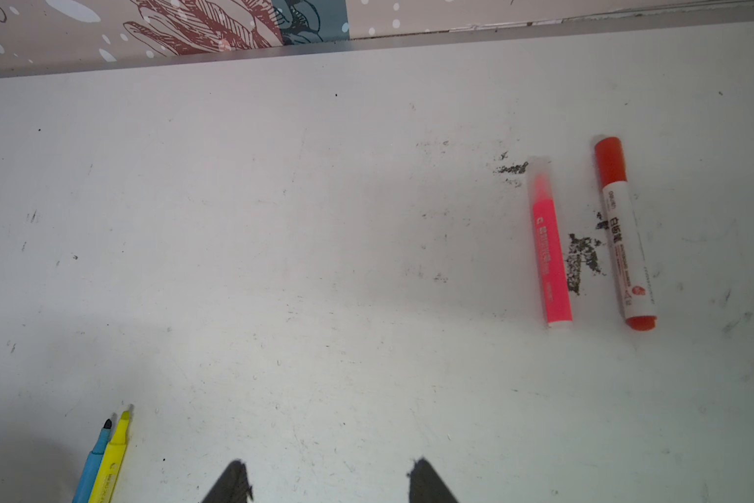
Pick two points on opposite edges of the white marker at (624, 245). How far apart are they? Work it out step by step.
True span ≈ 14.5 cm
Edge pixels: (603, 139), (642, 331)
Span in pixels = √((642 - 603)² + (331 - 139)²) = 196 px
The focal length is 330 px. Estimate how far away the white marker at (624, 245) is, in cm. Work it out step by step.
Distance = focal length · true span / span in pixels = 330 · 14.5 / 196 = 24.4 cm
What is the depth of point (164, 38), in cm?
45.1
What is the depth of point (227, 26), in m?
0.421
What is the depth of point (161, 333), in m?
0.323
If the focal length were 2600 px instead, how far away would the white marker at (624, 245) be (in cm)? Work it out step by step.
Distance = focal length · true span / span in pixels = 2600 · 14.5 / 196 = 192.3 cm
